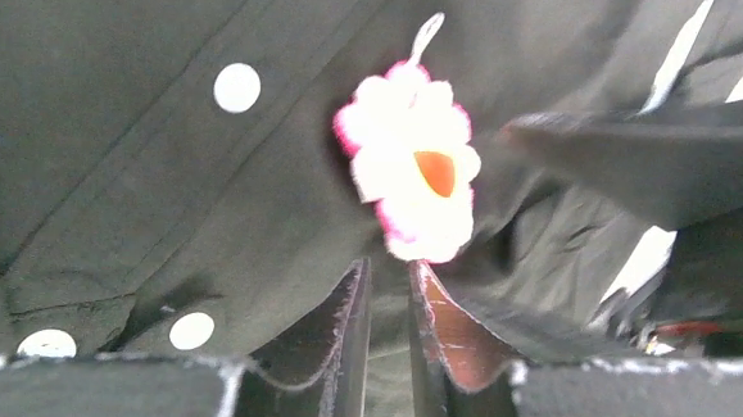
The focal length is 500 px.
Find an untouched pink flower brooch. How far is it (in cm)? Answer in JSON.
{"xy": [404, 131], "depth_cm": 16.7}
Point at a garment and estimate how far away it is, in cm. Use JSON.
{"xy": [141, 207], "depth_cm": 12.4}
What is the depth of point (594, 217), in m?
0.271
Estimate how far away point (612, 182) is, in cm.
18.0
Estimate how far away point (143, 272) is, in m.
0.129
